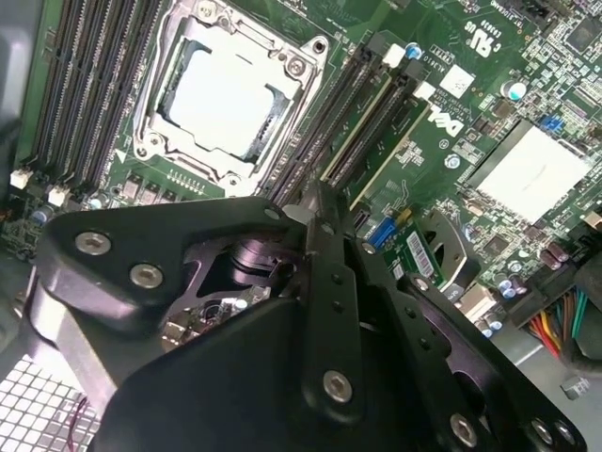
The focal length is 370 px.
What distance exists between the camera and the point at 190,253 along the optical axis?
0.091m

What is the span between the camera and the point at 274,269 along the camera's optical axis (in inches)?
4.62

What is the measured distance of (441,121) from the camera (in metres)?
0.192

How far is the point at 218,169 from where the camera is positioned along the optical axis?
20.6cm

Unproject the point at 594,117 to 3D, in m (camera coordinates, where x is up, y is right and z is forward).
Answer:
(0.054, 0.151, 0.189)

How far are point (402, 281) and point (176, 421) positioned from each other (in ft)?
0.291

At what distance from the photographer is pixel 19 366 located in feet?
0.656

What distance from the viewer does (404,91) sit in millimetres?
175

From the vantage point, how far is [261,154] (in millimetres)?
200

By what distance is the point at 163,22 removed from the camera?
0.169 m

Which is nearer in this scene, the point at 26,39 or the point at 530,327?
the point at 26,39

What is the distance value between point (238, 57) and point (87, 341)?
0.480 feet

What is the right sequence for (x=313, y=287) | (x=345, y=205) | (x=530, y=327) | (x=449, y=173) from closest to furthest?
(x=313, y=287) < (x=345, y=205) < (x=449, y=173) < (x=530, y=327)

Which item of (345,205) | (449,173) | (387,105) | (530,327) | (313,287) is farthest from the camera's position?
(530,327)

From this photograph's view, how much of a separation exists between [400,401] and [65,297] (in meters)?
0.068

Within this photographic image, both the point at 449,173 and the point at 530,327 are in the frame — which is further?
the point at 530,327

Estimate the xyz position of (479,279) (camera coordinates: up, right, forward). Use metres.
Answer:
(-0.037, 0.118, 0.244)

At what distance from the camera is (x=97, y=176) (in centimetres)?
21.2

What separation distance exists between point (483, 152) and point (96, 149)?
0.211 meters

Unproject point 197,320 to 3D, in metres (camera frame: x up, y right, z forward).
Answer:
(-0.068, -0.071, 0.259)

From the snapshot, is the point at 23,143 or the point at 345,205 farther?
the point at 23,143

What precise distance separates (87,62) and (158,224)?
0.140m

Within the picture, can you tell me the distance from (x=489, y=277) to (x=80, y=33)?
0.881ft
